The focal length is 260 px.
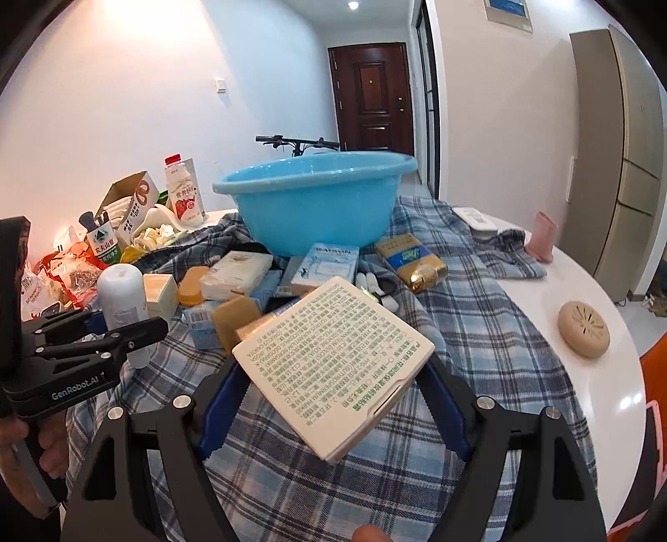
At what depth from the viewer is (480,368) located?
0.606ft

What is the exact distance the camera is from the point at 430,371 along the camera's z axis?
0.289 feet

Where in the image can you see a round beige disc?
[584, 329]

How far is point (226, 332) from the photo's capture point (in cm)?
20.2

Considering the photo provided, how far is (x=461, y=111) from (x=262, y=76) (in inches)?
55.81

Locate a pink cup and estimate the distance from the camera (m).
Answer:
[542, 235], 0.282 m

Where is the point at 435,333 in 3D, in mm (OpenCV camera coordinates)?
(87, 45, 203)

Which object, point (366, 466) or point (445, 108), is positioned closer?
point (366, 466)

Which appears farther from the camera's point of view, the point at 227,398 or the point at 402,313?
the point at 402,313

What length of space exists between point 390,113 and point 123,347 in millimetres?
4141

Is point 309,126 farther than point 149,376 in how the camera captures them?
Yes

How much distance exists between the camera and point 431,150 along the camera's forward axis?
244.3 cm

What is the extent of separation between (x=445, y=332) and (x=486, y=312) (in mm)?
58

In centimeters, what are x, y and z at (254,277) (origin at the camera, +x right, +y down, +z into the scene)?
(-7.7, -0.4, 24.4)

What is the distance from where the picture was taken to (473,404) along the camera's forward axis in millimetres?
68

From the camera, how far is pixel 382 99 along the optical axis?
3.088 meters

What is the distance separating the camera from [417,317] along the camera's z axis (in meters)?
0.222

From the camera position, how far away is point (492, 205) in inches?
53.10

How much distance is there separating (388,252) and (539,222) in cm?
25.2

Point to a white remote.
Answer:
(475, 219)
